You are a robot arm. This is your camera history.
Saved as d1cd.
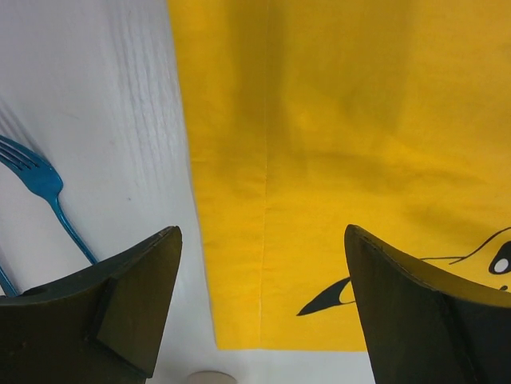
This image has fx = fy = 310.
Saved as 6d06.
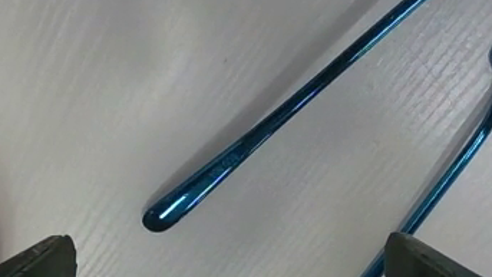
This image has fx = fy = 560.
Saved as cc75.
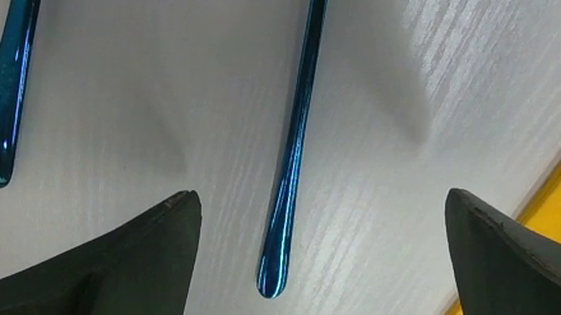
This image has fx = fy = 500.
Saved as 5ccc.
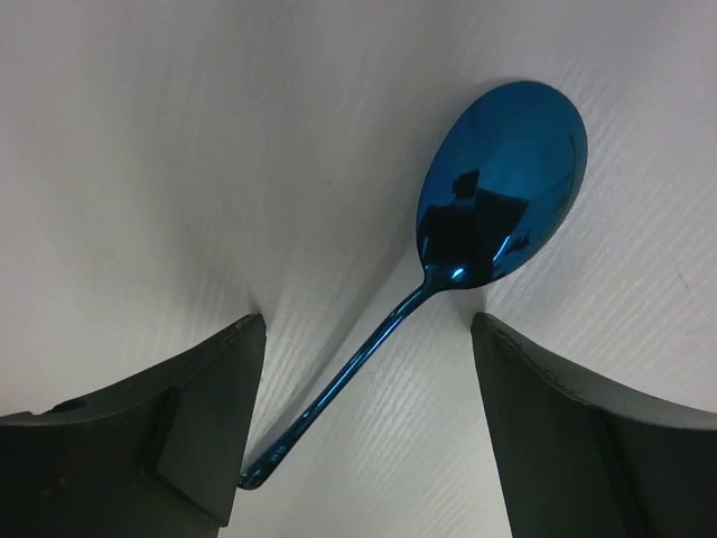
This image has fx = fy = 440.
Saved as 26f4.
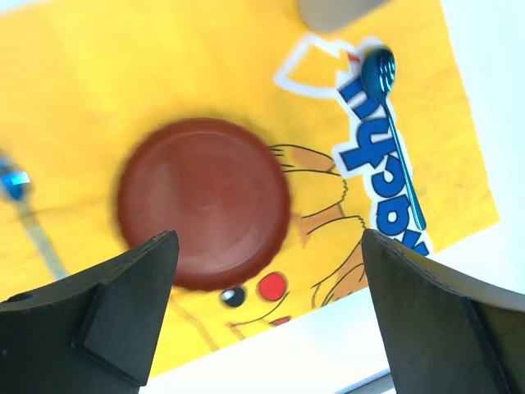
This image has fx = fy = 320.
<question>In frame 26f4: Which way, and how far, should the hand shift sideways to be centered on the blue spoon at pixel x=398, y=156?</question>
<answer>Right 14.3 centimetres</answer>
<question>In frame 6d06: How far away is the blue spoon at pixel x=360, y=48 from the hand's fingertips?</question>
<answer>8.2 centimetres</answer>
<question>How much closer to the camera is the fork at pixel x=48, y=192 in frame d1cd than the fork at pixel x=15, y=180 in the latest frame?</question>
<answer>10.4 centimetres</answer>
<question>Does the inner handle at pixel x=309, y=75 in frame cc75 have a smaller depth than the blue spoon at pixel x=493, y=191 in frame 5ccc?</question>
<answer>No</answer>
